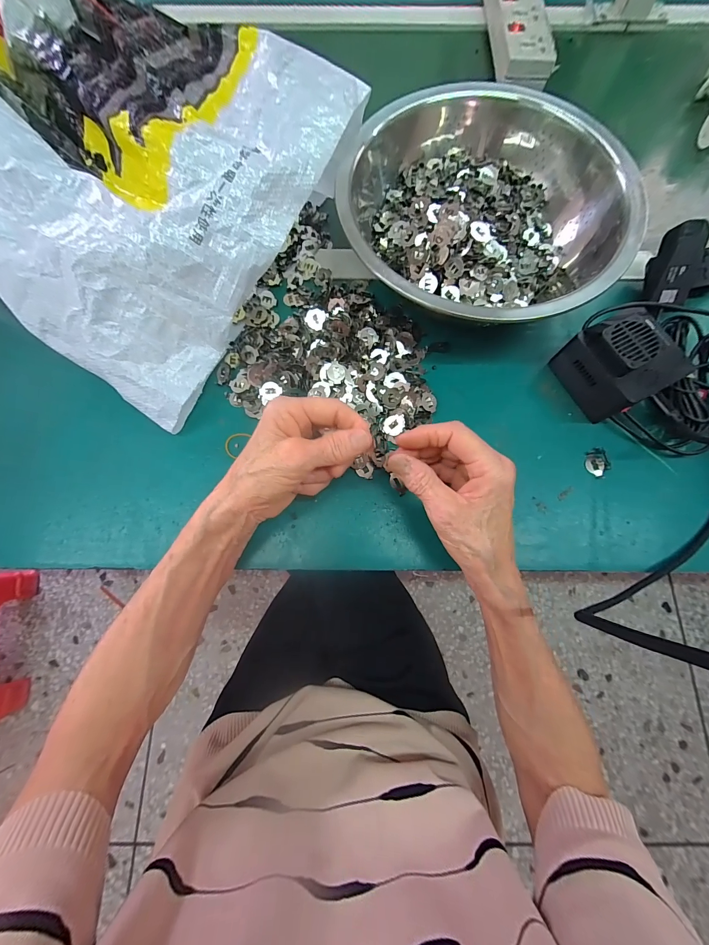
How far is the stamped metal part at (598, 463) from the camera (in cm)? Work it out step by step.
Edge pixels: (597, 448), (597, 478)
Real span ~ 2.8 cm
Apparent span = 478 - 448 = 30 px
Focal length ~ 330 px
Distance = focal length * real span / apparent span = 330 * 2.8 / 30 = 30.8 cm
